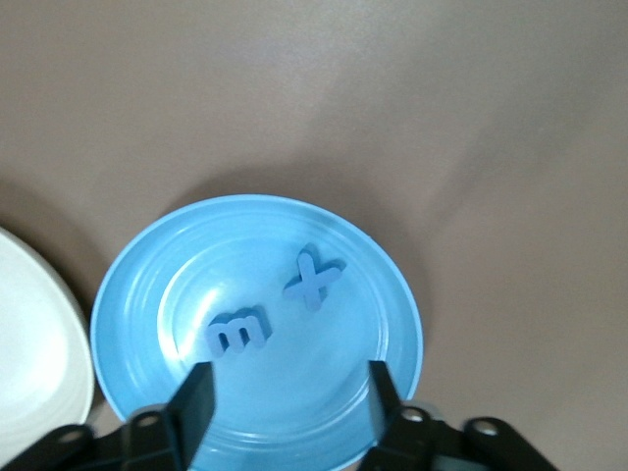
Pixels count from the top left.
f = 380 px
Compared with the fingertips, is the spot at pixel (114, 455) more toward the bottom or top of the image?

bottom

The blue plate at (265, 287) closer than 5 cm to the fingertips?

nope

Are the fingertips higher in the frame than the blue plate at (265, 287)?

nope

